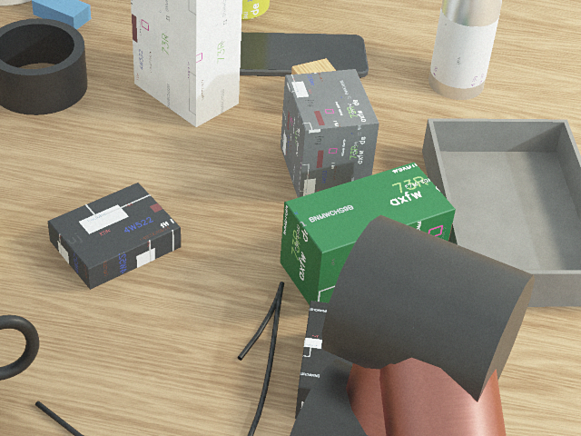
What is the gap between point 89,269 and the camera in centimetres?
93.6

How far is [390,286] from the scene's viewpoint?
23.31 inches

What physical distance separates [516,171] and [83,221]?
0.41 meters

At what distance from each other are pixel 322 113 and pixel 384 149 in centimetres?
12.4

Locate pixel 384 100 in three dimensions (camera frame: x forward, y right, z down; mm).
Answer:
(1165, 96, -120)

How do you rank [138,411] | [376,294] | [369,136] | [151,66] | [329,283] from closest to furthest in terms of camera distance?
[376,294]
[138,411]
[329,283]
[369,136]
[151,66]

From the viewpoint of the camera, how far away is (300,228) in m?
0.93

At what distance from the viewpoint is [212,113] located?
1123 millimetres

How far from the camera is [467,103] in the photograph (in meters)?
1.17

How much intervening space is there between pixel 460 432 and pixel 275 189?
19.97 inches

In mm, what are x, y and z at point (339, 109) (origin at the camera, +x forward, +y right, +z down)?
(1010, 44, -96)

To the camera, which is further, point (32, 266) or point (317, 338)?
point (32, 266)

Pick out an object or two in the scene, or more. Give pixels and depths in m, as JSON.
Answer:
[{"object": "phone", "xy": [300, 51], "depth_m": 1.205}]

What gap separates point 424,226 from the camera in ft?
3.08

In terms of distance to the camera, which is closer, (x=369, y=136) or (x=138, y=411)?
(x=138, y=411)

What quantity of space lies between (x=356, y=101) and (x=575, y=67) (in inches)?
12.87

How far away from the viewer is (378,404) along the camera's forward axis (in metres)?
0.61

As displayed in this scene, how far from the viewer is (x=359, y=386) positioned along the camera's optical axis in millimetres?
622
